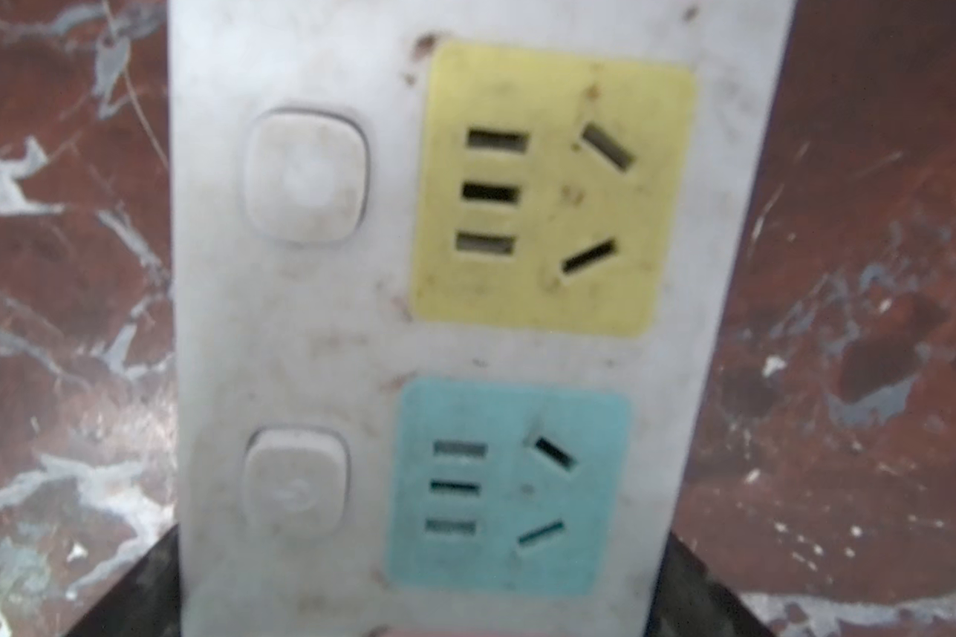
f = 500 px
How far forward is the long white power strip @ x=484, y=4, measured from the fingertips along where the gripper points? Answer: 0.6 centimetres
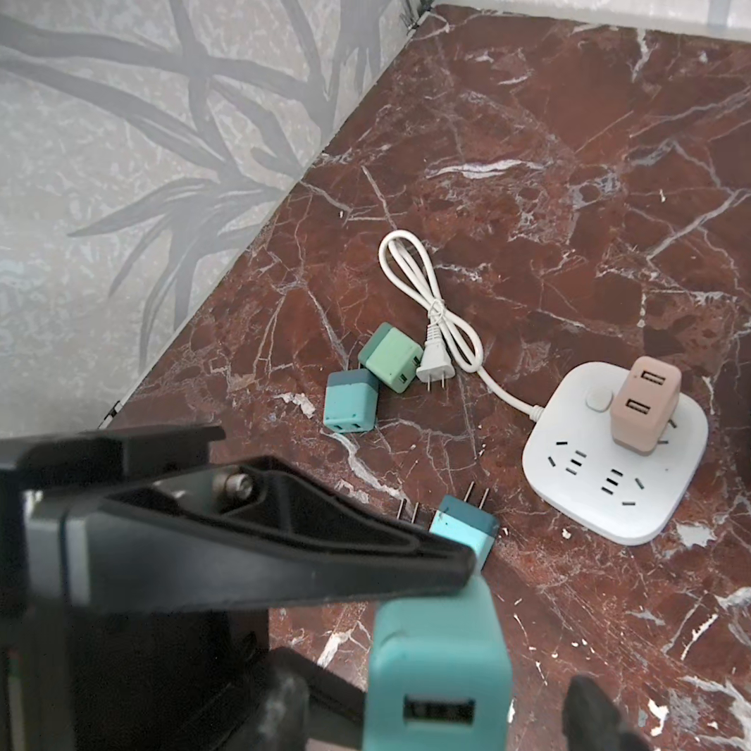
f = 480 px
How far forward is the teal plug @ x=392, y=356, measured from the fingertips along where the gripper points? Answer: 32.6 centimetres
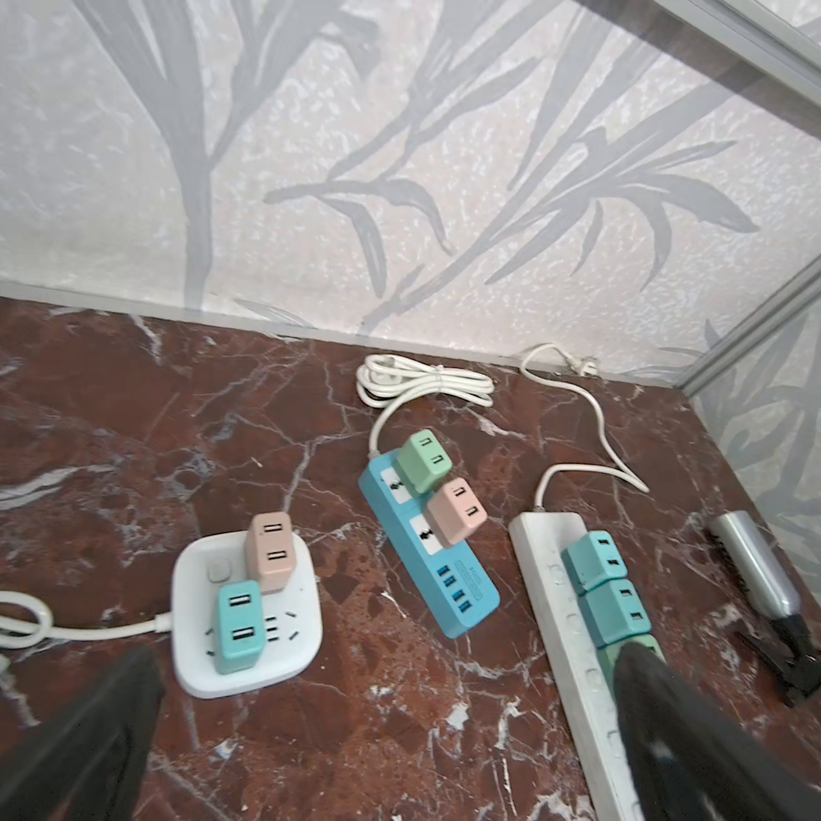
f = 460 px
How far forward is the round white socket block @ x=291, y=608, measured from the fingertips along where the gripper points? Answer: 17.7 centimetres
